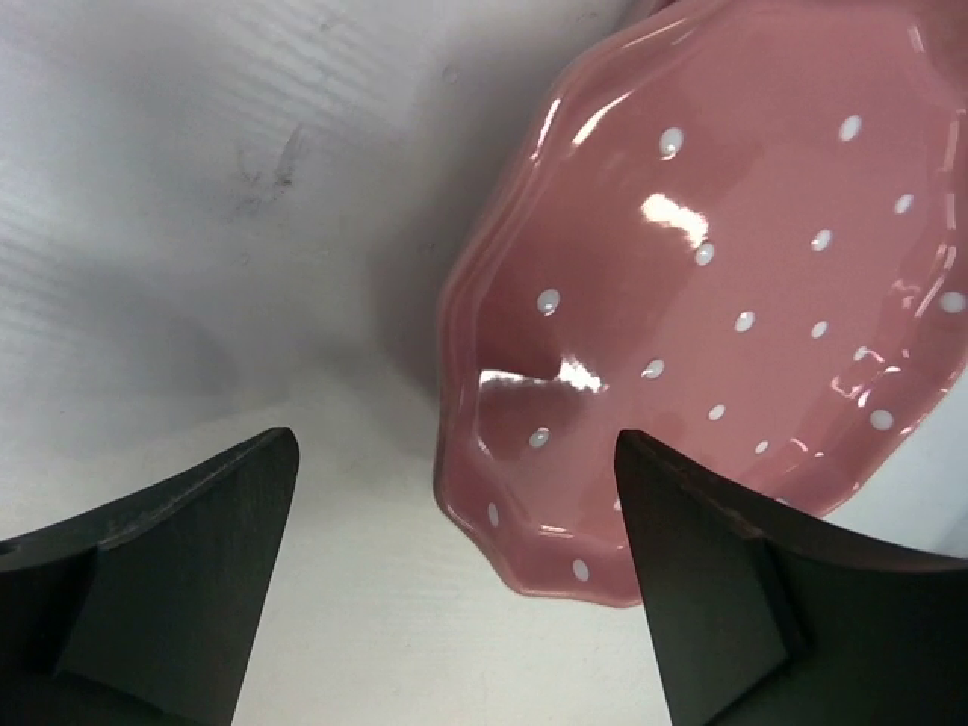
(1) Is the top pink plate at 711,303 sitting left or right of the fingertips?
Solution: right
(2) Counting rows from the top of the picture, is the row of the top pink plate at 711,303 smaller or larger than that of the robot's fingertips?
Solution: smaller
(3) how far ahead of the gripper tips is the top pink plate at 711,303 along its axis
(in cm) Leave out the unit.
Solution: 3.7
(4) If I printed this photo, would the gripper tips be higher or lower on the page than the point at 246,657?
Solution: higher
